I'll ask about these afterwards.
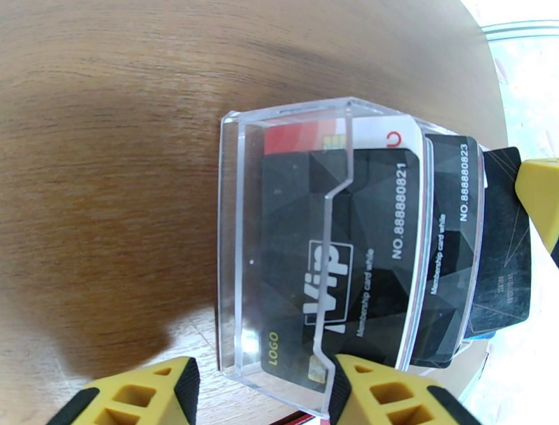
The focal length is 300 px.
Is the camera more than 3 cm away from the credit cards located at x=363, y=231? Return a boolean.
True

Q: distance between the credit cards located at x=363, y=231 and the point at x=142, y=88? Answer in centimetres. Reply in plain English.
8.3 cm or so.

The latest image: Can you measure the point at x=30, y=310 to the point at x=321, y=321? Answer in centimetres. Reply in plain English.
About 9.7 cm.

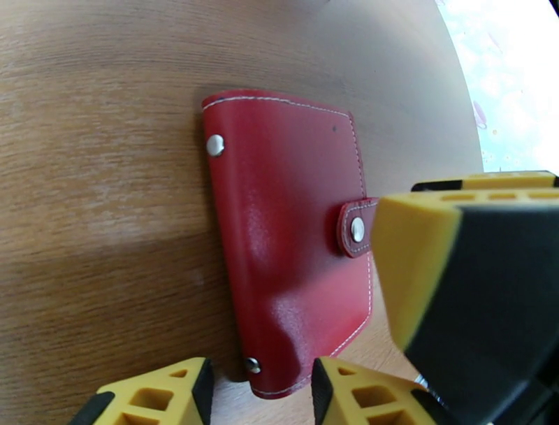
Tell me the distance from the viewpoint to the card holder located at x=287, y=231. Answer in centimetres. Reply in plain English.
The card holder located at x=287, y=231 sits about 9.5 cm away.

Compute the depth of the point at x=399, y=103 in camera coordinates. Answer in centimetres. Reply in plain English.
The camera is 18.2 cm from the point at x=399, y=103.

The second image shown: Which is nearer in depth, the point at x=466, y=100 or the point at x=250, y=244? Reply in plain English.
It's the point at x=250, y=244.

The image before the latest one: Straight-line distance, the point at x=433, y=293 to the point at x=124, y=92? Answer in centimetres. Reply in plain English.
Roughly 12.0 cm in a straight line.

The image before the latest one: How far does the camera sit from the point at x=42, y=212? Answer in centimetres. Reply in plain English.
Its depth is about 7.1 cm.

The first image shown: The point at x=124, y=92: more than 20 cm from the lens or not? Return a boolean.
False

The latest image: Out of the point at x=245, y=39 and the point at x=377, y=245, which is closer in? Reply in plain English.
The point at x=377, y=245 is the nearer one.

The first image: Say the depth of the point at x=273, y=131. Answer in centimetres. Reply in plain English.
About 9.1 cm.

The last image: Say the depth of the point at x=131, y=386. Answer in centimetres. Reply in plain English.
It's roughly 6.6 cm from the lens.

